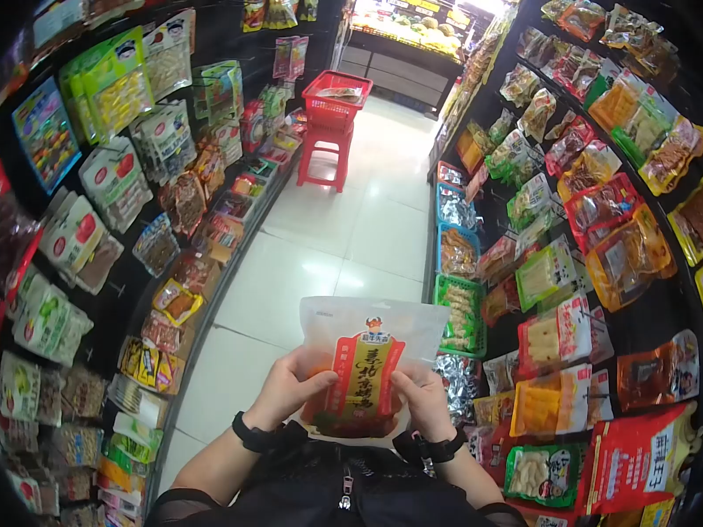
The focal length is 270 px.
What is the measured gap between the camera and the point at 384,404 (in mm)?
323

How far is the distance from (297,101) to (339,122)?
0.679 metres

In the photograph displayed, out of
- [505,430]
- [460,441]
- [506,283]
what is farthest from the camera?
[506,283]

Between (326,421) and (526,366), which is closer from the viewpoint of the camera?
(326,421)

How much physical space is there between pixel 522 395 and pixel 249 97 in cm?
190.1

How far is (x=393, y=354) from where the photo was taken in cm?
32.1

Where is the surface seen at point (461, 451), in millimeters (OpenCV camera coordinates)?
(150, 259, 280)

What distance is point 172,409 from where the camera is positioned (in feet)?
2.740

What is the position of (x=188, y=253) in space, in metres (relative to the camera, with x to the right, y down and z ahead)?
(-0.759, -0.046, 1.085)

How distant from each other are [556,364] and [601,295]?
0.219 metres

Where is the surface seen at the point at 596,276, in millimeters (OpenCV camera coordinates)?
(607, 30, 458)

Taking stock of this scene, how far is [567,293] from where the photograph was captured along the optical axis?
65.0 cm

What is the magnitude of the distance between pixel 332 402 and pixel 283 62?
5.170 ft

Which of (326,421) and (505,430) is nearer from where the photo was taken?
(326,421)

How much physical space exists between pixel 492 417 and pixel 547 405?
0.970ft

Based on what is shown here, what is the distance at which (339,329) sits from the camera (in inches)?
11.88

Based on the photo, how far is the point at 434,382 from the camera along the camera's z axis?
32.6cm

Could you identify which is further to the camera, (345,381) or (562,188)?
(562,188)

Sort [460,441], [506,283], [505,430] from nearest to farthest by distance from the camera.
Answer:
[460,441] < [505,430] < [506,283]

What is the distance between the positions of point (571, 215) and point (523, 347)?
1.359ft

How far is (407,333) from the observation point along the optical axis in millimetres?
320

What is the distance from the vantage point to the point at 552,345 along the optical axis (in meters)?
0.545

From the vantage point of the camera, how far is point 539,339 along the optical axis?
602 mm
